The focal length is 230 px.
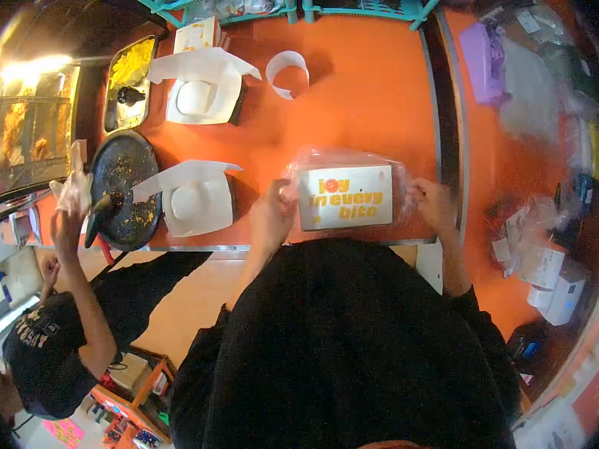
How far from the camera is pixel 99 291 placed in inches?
25.12

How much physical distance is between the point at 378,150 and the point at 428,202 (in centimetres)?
19.5

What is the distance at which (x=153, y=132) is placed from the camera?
0.511 metres

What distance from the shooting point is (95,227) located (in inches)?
21.97

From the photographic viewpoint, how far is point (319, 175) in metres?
0.395

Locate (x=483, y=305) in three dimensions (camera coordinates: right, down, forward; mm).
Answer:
(326, 140, 291)

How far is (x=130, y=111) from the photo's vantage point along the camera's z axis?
1.660 ft

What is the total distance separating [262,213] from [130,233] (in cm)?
48.5

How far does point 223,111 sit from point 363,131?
0.339 metres

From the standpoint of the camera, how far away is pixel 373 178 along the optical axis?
15.18 inches

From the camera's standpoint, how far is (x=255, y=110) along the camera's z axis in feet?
1.624

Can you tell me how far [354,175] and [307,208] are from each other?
103 millimetres

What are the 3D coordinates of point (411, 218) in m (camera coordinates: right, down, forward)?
(0.214, -0.013, 0.405)

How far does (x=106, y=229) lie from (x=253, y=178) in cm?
54.1

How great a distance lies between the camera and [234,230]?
558 mm

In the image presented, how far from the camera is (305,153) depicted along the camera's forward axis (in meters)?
0.433

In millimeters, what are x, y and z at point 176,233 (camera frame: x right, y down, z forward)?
(-310, 22, 522)
